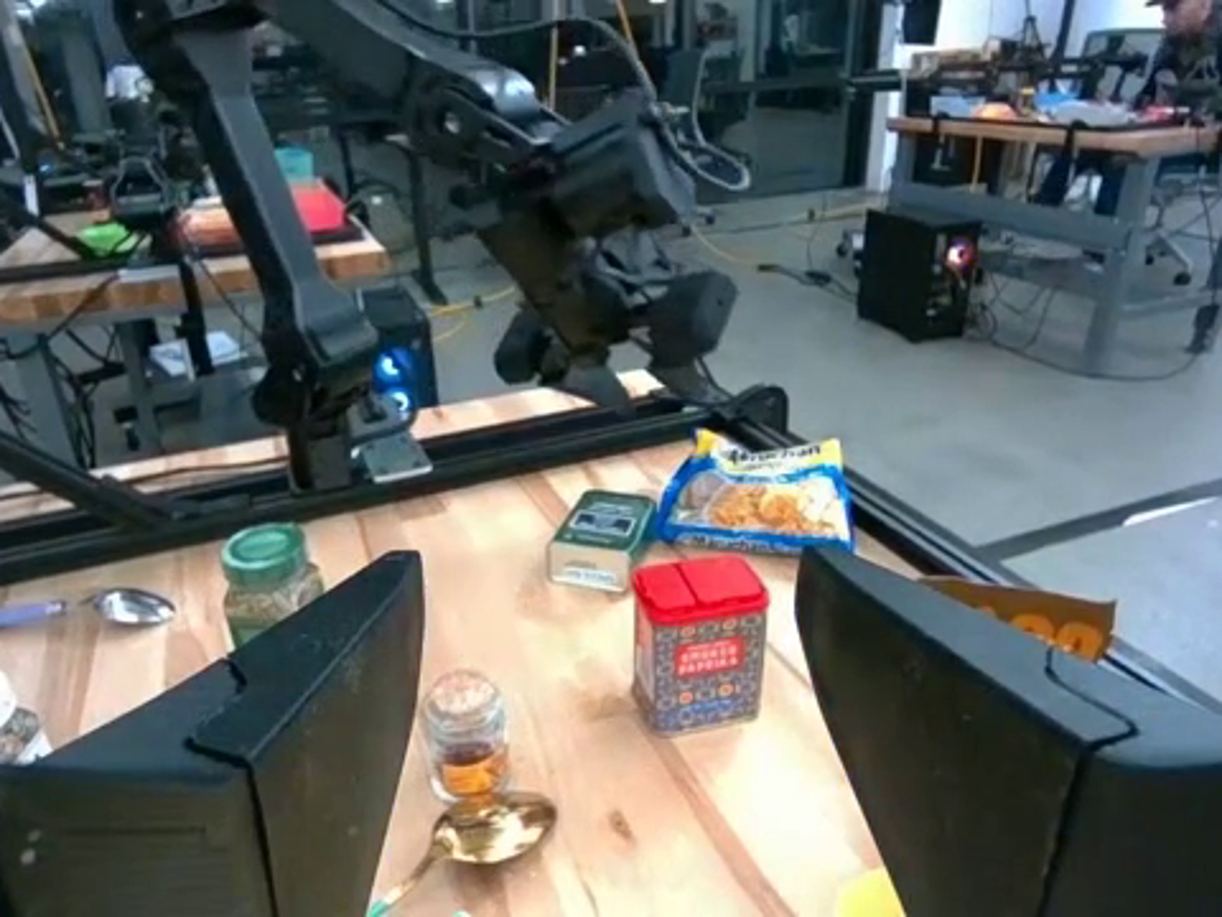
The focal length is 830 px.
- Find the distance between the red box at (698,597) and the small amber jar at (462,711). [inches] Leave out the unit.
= 5.1
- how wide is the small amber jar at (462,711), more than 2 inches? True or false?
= False.
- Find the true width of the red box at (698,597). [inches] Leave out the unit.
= 2.7
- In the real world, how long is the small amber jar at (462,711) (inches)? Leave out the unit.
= 2.4
